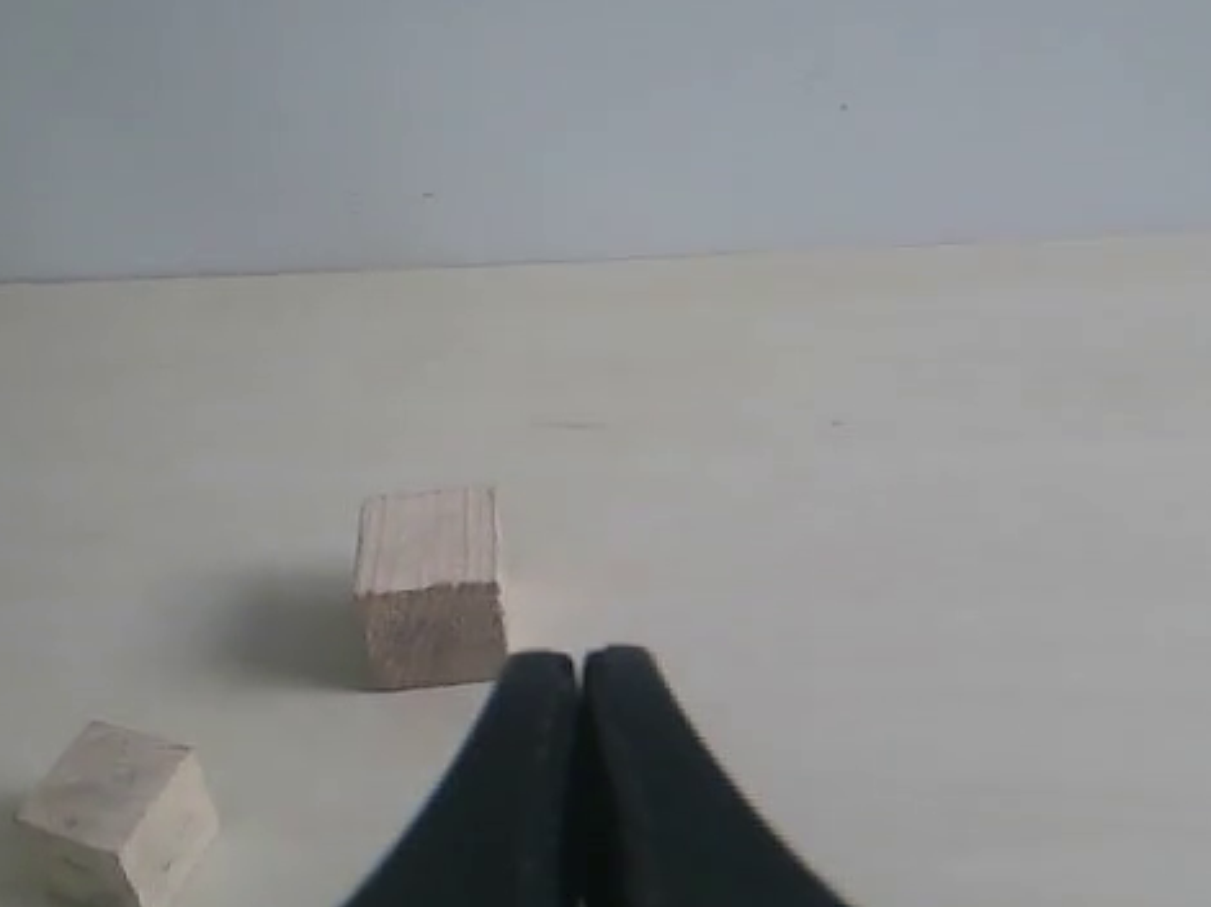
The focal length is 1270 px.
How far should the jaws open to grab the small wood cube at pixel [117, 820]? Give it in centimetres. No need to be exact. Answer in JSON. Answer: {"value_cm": 5}
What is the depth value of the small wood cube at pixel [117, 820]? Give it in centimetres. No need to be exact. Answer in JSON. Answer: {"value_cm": 37}
